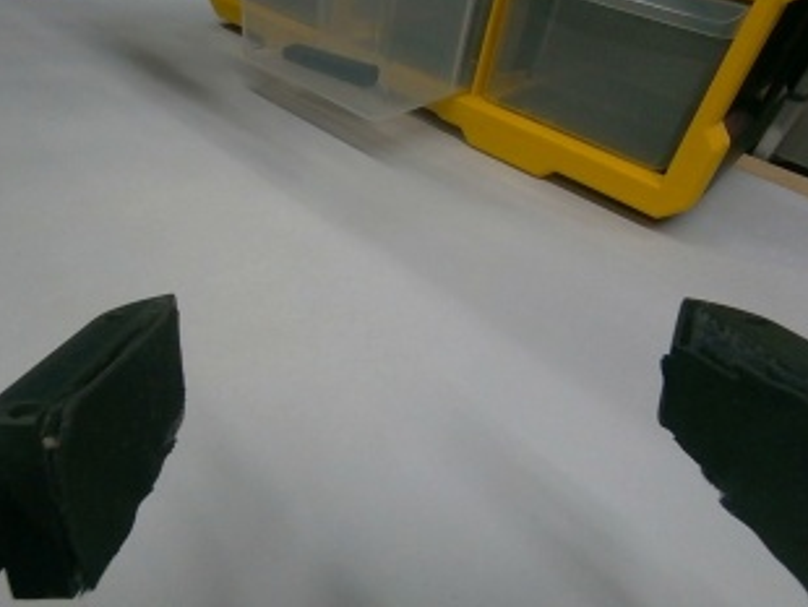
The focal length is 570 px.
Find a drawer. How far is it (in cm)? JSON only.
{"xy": [374, 35], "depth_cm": 28.0}
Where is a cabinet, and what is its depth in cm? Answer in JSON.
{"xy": [598, 152], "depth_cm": 29.8}
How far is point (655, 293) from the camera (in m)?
0.250
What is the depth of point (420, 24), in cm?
29.5
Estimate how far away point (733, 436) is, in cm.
7.9
